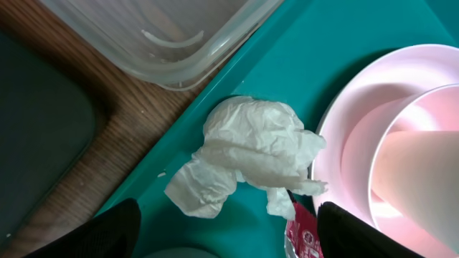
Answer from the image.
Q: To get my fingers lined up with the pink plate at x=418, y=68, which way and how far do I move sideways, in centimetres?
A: 14.8 to the right
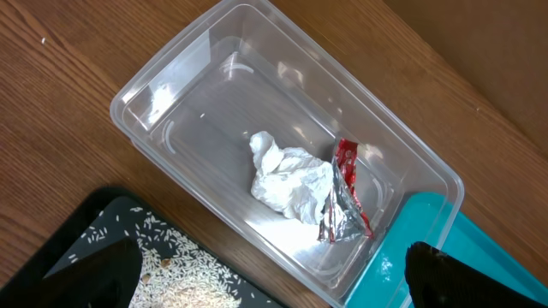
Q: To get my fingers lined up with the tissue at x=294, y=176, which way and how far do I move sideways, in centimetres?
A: 2.2 to the right
